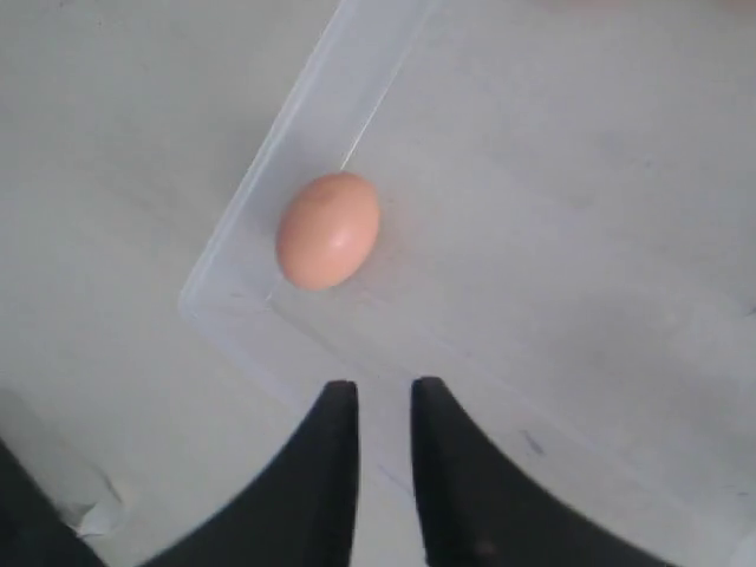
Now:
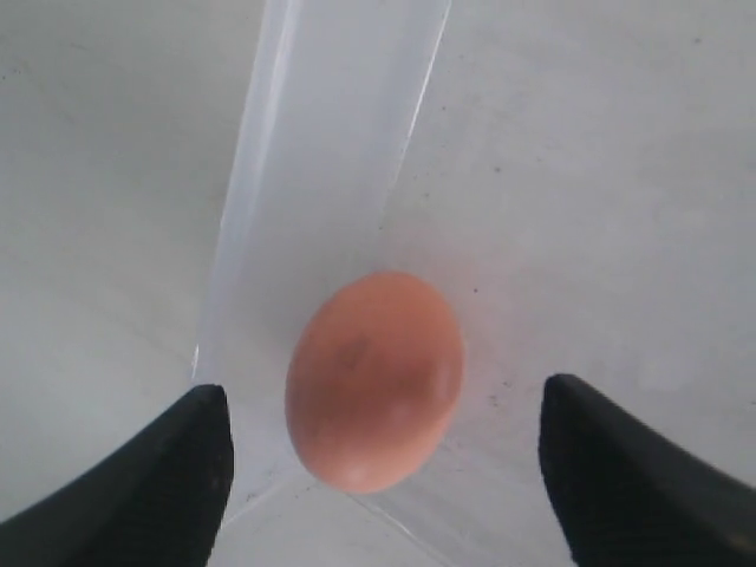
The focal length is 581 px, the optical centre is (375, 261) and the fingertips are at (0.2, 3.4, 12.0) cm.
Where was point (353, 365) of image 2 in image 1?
[324, 204]
